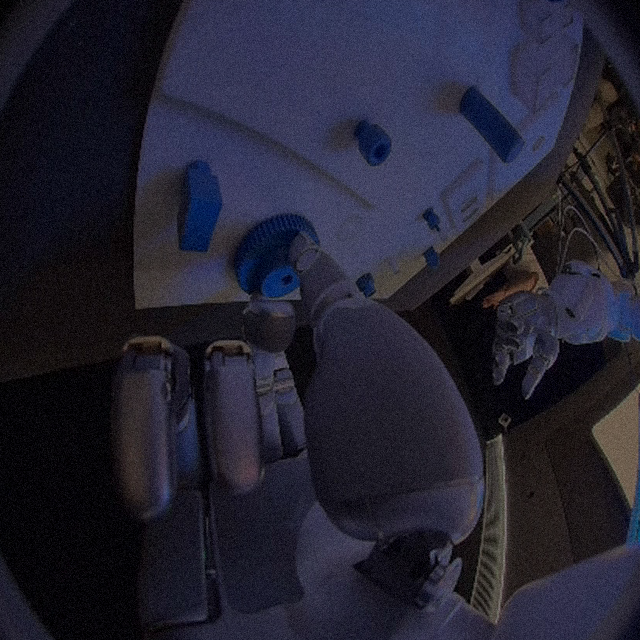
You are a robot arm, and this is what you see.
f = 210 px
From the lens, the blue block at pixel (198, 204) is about 0.060 metres away.
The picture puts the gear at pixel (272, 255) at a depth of 0.121 metres.
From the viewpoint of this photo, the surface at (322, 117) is 0.068 metres away.
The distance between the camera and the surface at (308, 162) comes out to 0.096 metres.
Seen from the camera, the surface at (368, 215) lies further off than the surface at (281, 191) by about 0.052 metres.
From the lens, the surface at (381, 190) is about 0.124 metres away.
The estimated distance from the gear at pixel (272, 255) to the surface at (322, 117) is 0.069 metres.
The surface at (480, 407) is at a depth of 2.180 metres.
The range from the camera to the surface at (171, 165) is 0.065 metres.
